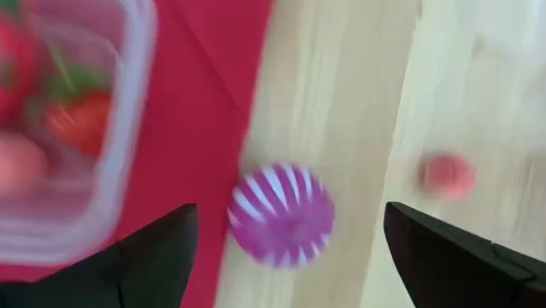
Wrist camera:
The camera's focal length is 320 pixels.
Judge whether the point at (217, 303) lies more than 90 mm away from the camera. -> Yes
Judge whether the point at (452, 221) lies more than 100 mm away from the camera. -> Yes
Judge whether the point at (74, 58) lies more than 80 mm away from the camera. -> Yes
Judge whether the point at (299, 28) lies more than 100 mm away from the camera. -> Yes
Judge whether the point at (112, 20) lies more than 100 mm away from the camera. -> Yes
Judge whether the point at (155, 78) lies more than 320 mm away from the camera. -> No
From where this photo was taken, how far away is the point at (436, 289) (millimetres)? Leave out the unit. -> 79
Not the pixel distance, the real one: how far is the point at (299, 28) from the point at (452, 221) (millimetres)? Leave out the unit. -> 166
